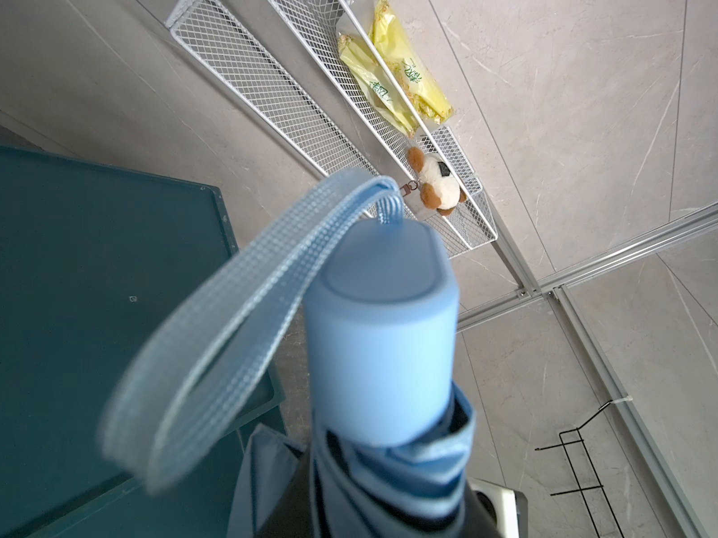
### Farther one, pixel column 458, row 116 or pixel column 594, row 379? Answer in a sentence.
Seen from the camera, of pixel column 458, row 116 and pixel column 594, row 379 the further one is pixel column 594, row 379.

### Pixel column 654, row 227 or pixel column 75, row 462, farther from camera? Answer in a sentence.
Given pixel column 654, row 227 and pixel column 75, row 462, the farther one from the lens is pixel column 654, row 227.

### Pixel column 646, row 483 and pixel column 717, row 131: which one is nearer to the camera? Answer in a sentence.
Between pixel column 646, row 483 and pixel column 717, row 131, the one more in the foreground is pixel column 717, row 131.

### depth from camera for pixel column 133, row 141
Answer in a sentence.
The distance between the lens and pixel column 133, row 141 is 46.0 cm.

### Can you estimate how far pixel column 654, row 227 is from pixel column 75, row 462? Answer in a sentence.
The real-world distance between pixel column 75, row 462 and pixel column 654, row 227 is approximately 96.5 cm.

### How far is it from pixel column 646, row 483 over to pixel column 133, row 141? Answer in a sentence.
Pixel column 646, row 483 and pixel column 133, row 141 are 104.3 cm apart.

